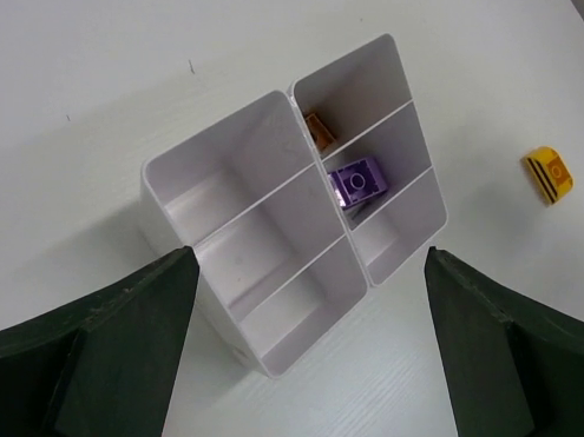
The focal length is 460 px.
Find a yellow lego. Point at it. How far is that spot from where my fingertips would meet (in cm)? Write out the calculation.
Where the fingertips would meet: at (309, 259), depth: about 14.9 cm
Yellow lego: at (552, 178), depth: about 51.7 cm
Forward = object depth - fingertip depth = 51.7 - 14.9 = 36.8 cm
Right of the fingertips: about 25.7 cm
Down from the fingertips: about -4.5 cm
Straight-line distance = sqrt(forward^2 + right^2 + down^2) = sqrt(36.8^2 + 25.7^2 + (-4.5)^2) = 45.1 cm
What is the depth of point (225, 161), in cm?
36.6
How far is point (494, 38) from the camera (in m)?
0.566
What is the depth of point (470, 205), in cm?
48.3
